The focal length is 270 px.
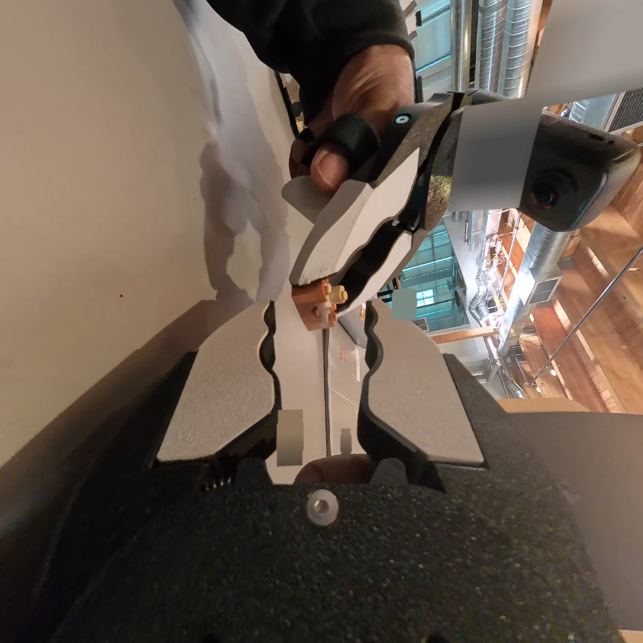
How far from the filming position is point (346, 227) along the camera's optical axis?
126 millimetres

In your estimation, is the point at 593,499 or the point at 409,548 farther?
the point at 593,499

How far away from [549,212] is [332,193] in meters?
0.125

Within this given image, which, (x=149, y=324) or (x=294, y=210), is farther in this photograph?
(x=294, y=210)

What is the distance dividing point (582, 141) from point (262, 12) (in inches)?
7.53

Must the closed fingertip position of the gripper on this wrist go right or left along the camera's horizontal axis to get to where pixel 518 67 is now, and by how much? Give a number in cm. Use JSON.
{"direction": "right", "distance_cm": 250.4}

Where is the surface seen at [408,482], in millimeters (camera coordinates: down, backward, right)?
(40, -68, 22)

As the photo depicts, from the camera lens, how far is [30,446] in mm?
69

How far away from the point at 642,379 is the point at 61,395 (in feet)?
16.586

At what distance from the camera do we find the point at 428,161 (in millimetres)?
150

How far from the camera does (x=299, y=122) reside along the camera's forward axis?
364 mm

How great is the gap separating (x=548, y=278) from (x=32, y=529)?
500.7 centimetres

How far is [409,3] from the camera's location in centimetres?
341.8

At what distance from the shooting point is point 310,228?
334 millimetres

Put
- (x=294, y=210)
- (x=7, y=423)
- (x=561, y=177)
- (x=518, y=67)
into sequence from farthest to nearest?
(x=518, y=67) → (x=294, y=210) → (x=561, y=177) → (x=7, y=423)

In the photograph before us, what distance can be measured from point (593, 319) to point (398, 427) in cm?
516.1

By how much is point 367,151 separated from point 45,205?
13.1 cm

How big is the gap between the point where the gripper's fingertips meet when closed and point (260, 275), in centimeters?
7.2

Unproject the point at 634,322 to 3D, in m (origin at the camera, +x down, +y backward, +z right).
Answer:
(0.010, -3.171, 3.675)

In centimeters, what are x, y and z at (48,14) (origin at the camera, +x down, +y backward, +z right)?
(-10.9, -9.6, -9.7)

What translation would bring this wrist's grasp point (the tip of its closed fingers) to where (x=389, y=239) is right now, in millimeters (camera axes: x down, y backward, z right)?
(-43, -29, 44)

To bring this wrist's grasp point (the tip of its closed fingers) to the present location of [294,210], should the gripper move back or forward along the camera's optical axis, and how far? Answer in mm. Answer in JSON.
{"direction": "forward", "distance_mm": 150}

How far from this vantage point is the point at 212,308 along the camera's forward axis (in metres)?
0.142

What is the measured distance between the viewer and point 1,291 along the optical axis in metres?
0.070

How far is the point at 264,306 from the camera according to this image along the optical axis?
0.382 ft

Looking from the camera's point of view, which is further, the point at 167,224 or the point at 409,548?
the point at 167,224

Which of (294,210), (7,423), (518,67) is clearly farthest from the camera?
(518,67)
